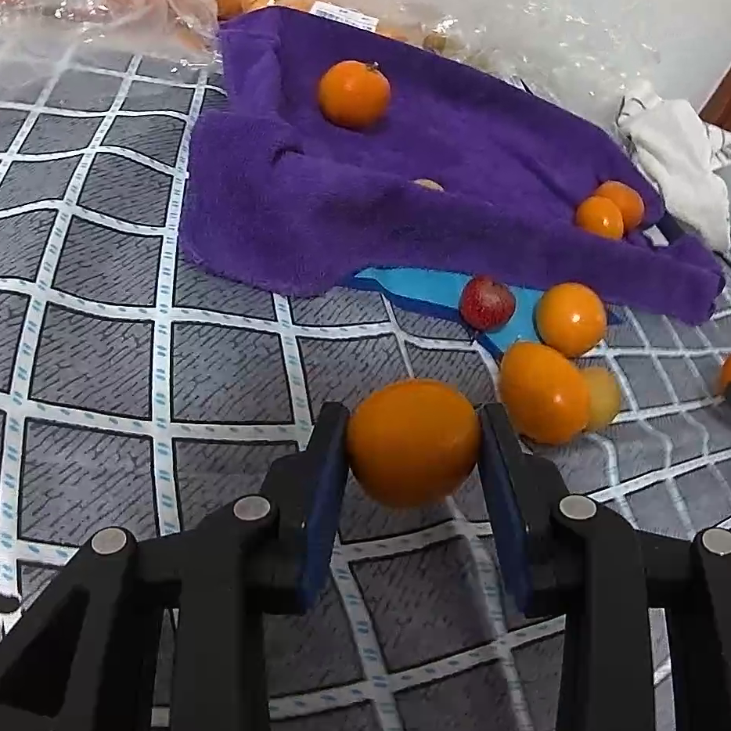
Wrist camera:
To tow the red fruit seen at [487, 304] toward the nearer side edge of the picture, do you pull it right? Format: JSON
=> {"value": "yes"}
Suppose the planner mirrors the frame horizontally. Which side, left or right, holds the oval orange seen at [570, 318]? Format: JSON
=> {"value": "left"}
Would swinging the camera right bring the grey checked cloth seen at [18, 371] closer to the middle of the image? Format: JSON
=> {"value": "no"}
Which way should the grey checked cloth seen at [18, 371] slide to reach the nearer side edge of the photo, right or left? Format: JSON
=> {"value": "left"}
